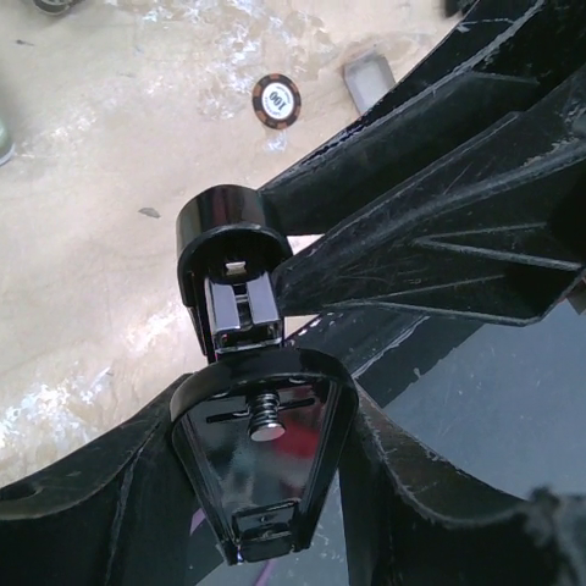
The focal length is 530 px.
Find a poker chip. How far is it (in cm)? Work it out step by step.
Position in the image: (274, 97)
Edge pixels: (277, 73), (277, 128)
Size in pixels = 128 - 73 = 55 px
Physical size ≈ 4.0 cm
Distance from the camera = focal length · physical size / size in pixels = 530 · 4.0 / 55 = 38.5 cm
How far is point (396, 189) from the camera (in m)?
0.121
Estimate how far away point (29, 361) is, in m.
0.343
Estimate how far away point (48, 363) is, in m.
0.349
